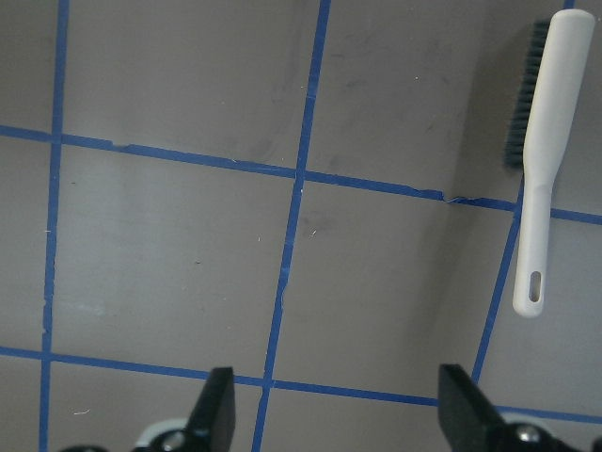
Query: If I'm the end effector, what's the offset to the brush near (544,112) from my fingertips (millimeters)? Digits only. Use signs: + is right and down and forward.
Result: [+202, -136, +248]
